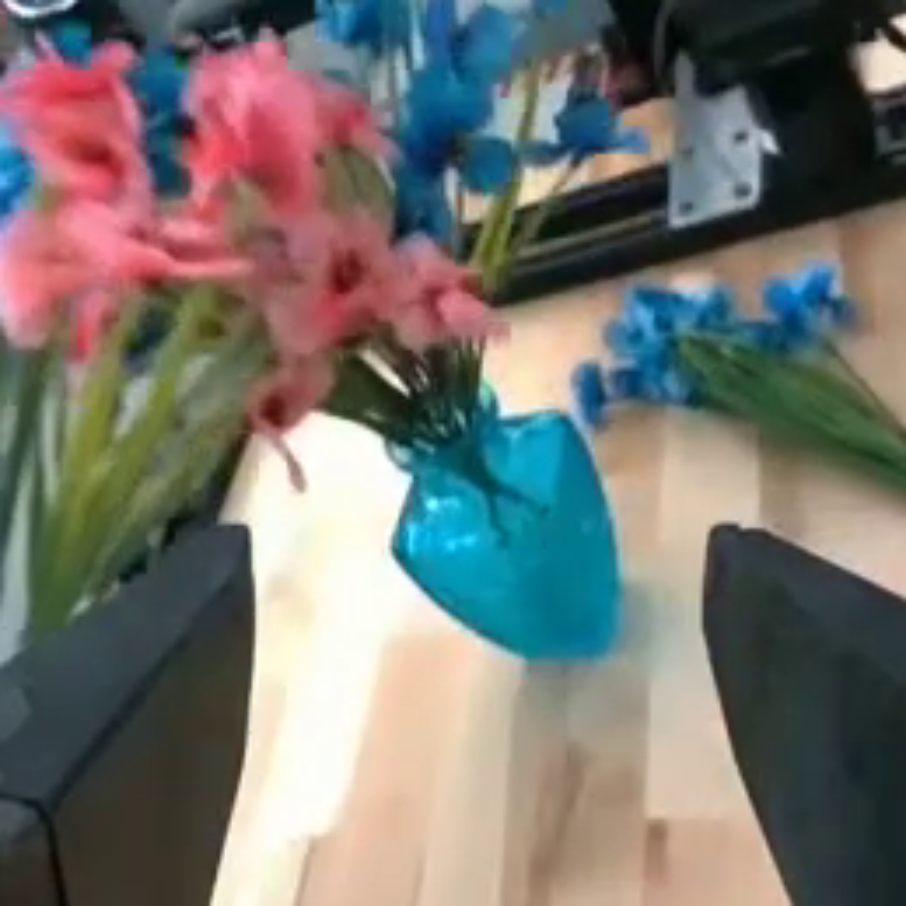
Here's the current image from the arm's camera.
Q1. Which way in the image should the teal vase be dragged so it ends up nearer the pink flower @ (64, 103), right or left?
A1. left

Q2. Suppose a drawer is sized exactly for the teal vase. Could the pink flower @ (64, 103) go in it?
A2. yes

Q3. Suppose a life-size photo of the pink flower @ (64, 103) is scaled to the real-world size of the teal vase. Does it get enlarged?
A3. yes

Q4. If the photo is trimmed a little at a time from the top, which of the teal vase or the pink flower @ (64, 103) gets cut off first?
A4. the pink flower

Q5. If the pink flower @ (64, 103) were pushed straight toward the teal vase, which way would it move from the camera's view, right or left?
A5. right

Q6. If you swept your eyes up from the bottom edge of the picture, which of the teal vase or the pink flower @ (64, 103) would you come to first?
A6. the teal vase

